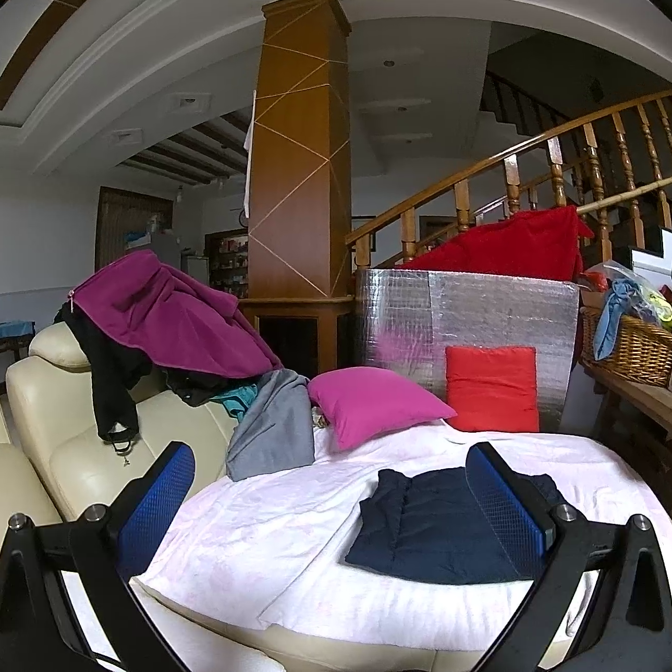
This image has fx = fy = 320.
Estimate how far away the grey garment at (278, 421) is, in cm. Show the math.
Real size ≈ 23.4 cm
Edge pixels: (236, 427), (312, 418)
Size in the image = sqrt((312 - 236)^2 + (427 - 418)^2) = 77 px
Depth = focal length * real size / size in the image = 320 * 23.4 / 77 = 97.2 cm
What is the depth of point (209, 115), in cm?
240.5
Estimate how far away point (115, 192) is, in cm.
350.3
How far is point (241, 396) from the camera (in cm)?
93.3
